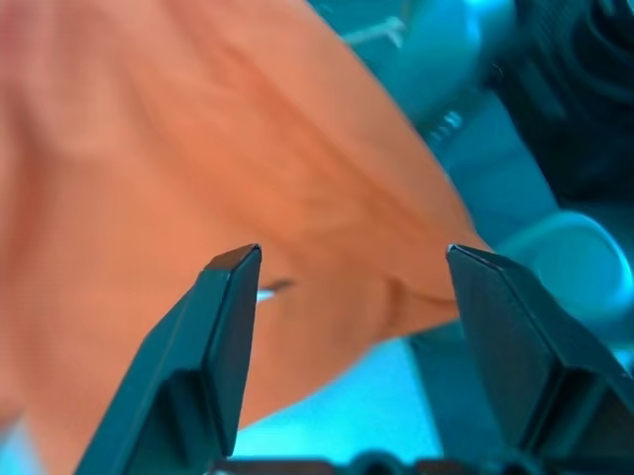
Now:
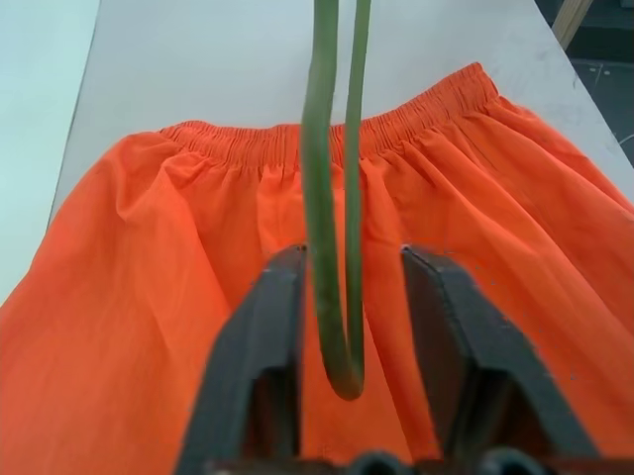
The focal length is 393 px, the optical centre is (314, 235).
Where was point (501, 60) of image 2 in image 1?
out of view
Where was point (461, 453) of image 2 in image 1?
on the gripper
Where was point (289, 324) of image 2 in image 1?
on the gripper
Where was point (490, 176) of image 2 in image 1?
out of view
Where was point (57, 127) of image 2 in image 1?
out of view
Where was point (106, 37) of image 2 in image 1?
out of view
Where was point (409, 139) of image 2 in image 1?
out of view
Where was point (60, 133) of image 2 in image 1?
out of view
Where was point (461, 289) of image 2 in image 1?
on the gripper
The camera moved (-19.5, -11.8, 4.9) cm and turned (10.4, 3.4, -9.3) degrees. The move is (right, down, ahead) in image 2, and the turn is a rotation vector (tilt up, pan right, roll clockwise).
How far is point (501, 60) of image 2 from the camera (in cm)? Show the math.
Same point in image 1: out of view, so can't triangulate
Depth by eye: about 30.3 cm
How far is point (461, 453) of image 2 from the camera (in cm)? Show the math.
Same point in image 1: it moves with the camera, so can't triangulate
Depth by eye: about 6.8 cm
